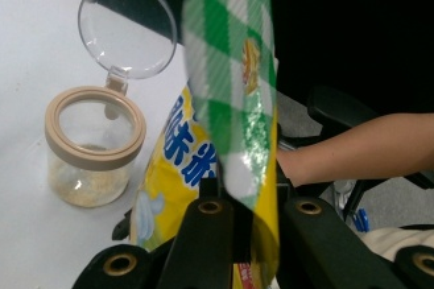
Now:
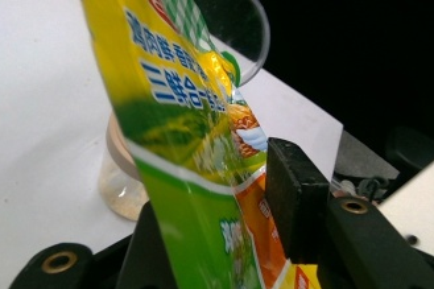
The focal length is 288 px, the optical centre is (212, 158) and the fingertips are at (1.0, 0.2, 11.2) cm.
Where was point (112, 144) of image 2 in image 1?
[54, 143]
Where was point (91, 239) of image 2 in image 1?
[51, 232]
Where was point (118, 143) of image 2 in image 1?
[59, 141]
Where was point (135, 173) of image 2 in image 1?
[84, 165]
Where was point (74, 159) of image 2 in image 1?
[19, 162]
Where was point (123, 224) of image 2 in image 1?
[80, 213]
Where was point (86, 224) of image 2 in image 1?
[43, 219]
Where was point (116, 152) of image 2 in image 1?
[60, 149]
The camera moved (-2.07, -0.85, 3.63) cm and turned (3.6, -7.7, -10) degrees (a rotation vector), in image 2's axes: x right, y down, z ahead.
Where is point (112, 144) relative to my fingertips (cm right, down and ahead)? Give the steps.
Match in image 1: (54, 143)
Lens distortion: small
Corrected for the turn = (54, 143) rotated by (-3.6, 7.7, 10) degrees = (105, 139)
Parallax in x = 105 − 112 = -7 px, too small to triangulate
Estimated depth ≈ 19.6 cm
Right of the camera = (x − centre x) × depth ÷ focal length = (112 − 212) × 19.6 ÷ 288 = -6.8 cm
Down from the camera = (y − centre y) × depth ÷ focal length = (144 − 158) × 19.6 ÷ 288 = -1.0 cm
Offset = (right, down, depth) − fingertips = (-6.8, -1.0, 19.6) − (1.0, 0.2, 11.2) = (-7.8, -1.2, 8.4) cm
Between the fingers? no
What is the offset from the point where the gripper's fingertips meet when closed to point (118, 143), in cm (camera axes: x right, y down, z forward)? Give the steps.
Match in image 1: (59, 141)
Lens distortion: small
Corrected for the turn = (59, 141) rotated by (-3.6, 7.7, 10) degrees = (109, 138)
Parallax in x = 109 − 118 = -9 px, too small to triangulate
Estimated depth ≈ 19.4 cm
Right of the camera = (x − centre x) × depth ÷ focal length = (118 − 212) × 19.4 ÷ 288 = -6.3 cm
Down from the camera = (y − centre y) × depth ÷ focal length = (143 − 158) × 19.4 ÷ 288 = -1.0 cm
Offset = (right, down, depth) − fingertips = (-6.3, -1.0, 19.4) − (1.0, 0.2, 11.2) = (-7.3, -1.2, 8.2) cm
Between the fingers? no
